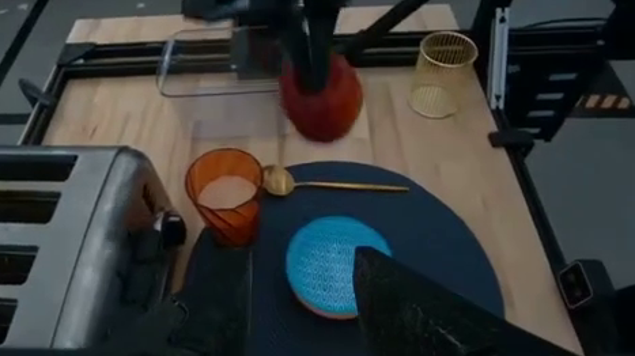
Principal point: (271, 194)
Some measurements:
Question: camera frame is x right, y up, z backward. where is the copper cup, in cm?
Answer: (-5.2, -0.2, -53.5)

